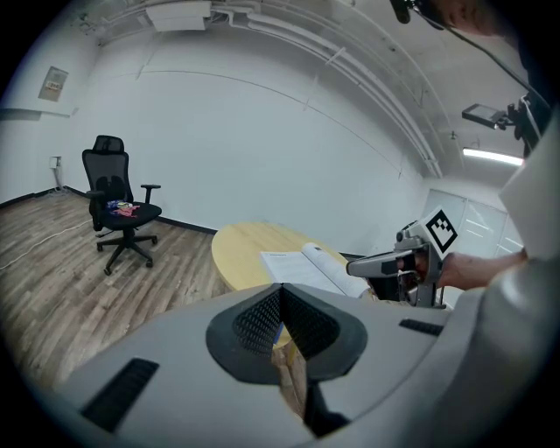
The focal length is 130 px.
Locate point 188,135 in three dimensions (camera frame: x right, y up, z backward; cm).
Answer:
(-114.4, 109.0, -128.1)

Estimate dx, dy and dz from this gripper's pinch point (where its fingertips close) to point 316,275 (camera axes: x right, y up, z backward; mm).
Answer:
(103, -110, -274)

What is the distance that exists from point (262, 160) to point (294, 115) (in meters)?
0.78

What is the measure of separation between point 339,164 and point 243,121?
1.51 m

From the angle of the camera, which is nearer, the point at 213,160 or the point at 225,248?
the point at 225,248

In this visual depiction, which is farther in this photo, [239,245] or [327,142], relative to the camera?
[327,142]

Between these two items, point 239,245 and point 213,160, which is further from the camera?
point 213,160

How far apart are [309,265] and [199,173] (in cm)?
171.7

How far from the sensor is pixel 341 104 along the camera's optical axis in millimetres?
1551

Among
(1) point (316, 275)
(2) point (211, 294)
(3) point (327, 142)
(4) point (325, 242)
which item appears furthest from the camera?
(4) point (325, 242)

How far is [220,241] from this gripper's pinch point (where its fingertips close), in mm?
370

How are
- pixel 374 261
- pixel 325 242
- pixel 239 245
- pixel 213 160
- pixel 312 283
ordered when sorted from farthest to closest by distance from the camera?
pixel 325 242
pixel 213 160
pixel 239 245
pixel 312 283
pixel 374 261

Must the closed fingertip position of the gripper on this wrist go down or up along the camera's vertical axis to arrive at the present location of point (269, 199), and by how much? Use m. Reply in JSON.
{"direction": "up", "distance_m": 0.363}

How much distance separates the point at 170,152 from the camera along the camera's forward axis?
128.6cm

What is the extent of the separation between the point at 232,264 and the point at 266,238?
0.24 m

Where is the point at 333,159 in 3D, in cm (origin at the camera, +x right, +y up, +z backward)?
(81.2, 95.1, -182.1)

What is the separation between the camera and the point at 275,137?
1.55 m

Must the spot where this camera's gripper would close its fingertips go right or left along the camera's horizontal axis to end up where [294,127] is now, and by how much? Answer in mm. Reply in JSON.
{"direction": "right", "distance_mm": 182}

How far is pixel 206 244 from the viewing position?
1523 millimetres

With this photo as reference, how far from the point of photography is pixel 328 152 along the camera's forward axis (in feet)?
5.79

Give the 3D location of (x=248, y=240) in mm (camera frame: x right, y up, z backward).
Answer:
(-121, -68, -489)

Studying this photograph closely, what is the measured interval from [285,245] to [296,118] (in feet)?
5.87

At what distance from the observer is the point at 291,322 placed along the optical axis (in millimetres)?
86

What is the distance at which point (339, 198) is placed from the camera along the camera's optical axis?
206.3cm

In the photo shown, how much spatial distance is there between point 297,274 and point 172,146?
2.01 metres

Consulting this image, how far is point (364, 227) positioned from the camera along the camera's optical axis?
243.5 cm

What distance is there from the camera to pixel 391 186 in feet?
7.53
